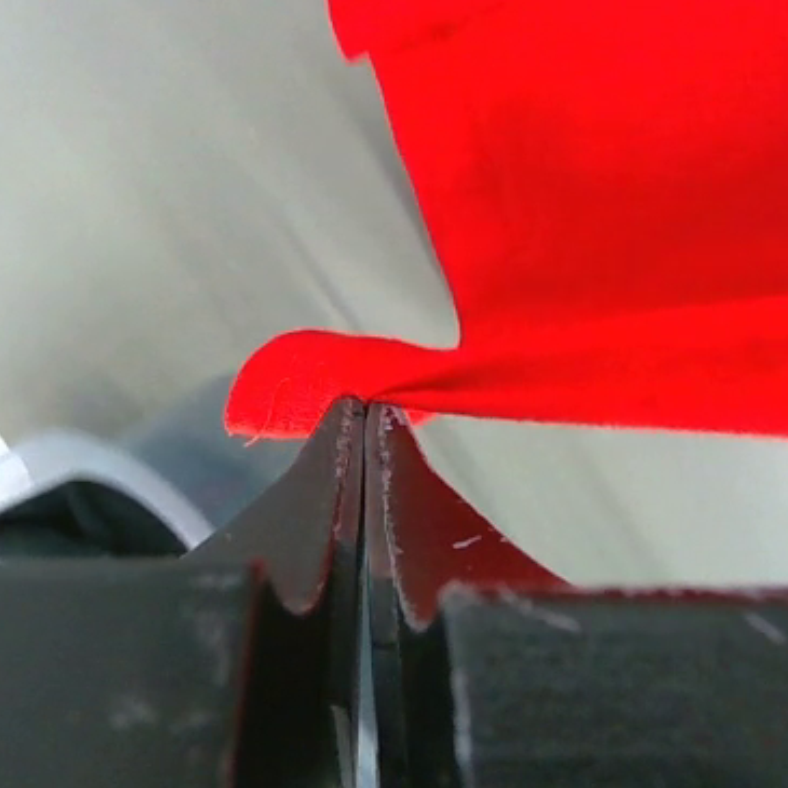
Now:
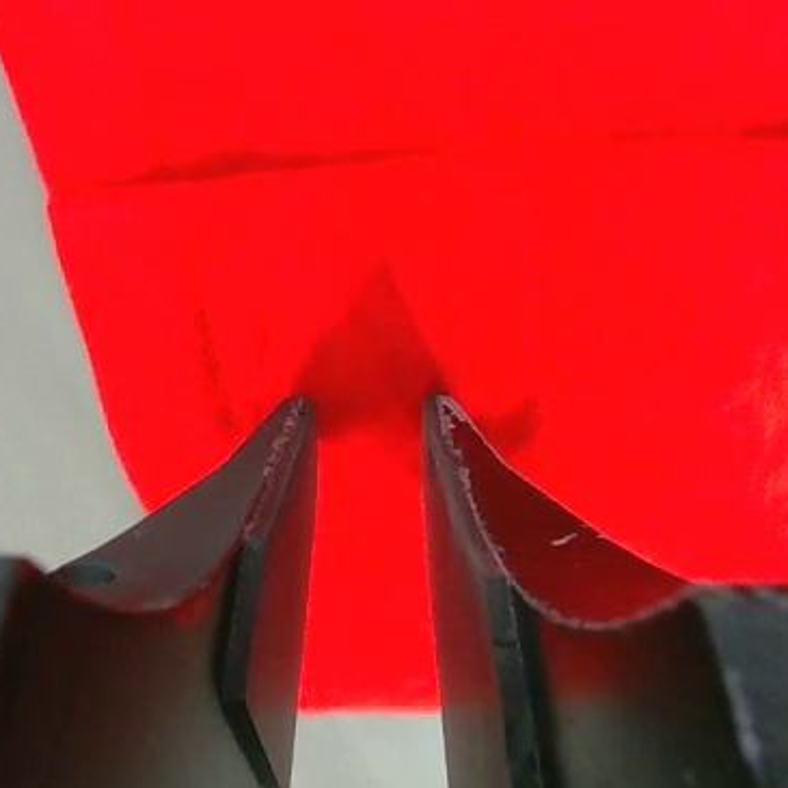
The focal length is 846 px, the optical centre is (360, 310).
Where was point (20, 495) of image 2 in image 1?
[283, 147]
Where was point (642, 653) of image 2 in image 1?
on the gripper
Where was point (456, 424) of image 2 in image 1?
on the gripper
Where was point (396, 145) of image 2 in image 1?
out of view
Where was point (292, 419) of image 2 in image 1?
on the gripper
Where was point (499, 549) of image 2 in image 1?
on the gripper
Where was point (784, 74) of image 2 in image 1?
out of view
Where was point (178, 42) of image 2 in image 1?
out of view
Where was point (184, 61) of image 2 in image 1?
out of view
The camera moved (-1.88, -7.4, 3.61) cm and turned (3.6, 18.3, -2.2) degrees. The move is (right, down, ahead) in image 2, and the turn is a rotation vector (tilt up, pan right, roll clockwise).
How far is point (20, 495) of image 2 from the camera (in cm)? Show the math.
Same point in image 1: (283, 147)
Lens distortion: small
Without the rotation = (283, 147) rotated by (-3.6, -18.3, 2.2) degrees = (1, 182)
Disparity in y = 182 - 495 = -313 px
Pixels from centre = 182 - 310 = -128 px
Depth = (focal length · move down - pixels from centre · move ahead) / disparity = (846 · (-7.4) - (-128) · 3.61) / (-313) = (-6260.4 - (-462.08)) / (-313) = -5798.32 / (-313) = 18.5 cm
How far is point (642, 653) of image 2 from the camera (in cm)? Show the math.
Same point in image 1: it moves with the camera, so can't triangulate
Depth by eye ≈ 3.7 cm
